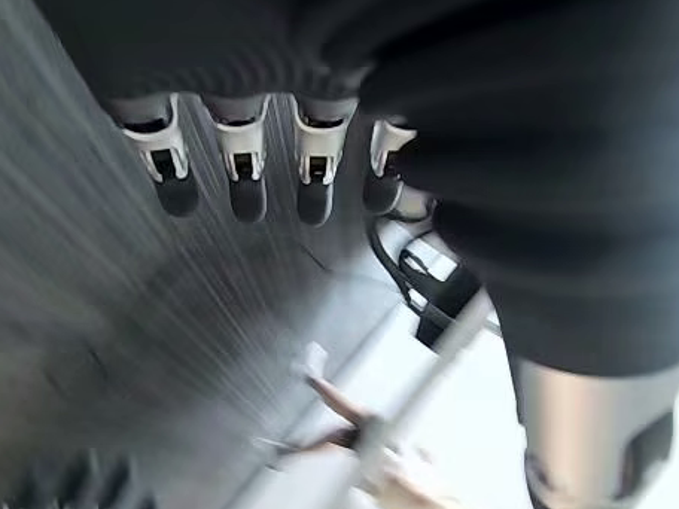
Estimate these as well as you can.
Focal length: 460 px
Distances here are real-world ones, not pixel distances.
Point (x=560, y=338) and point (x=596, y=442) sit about 1.2 in from each other.
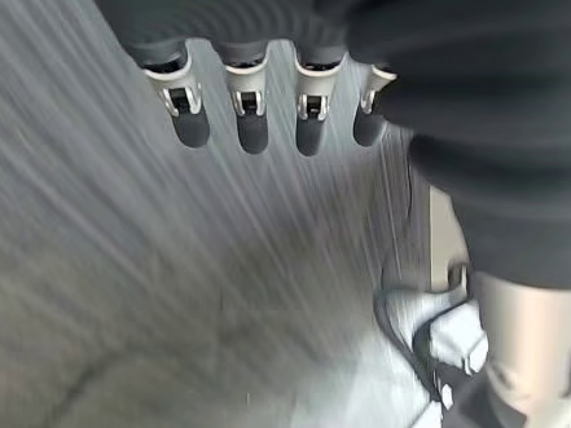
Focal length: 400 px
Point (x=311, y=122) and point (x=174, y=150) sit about 26.9 in from each other.
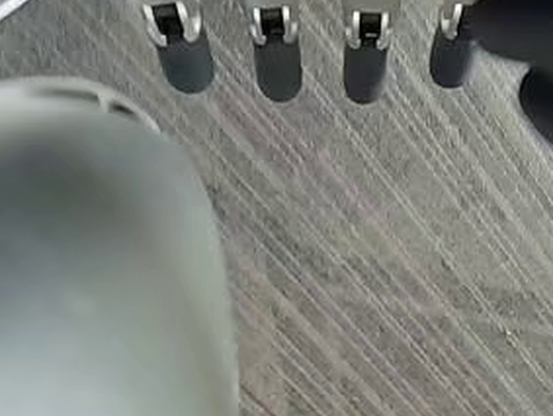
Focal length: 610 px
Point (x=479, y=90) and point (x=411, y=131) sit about 4.6 in from each other.
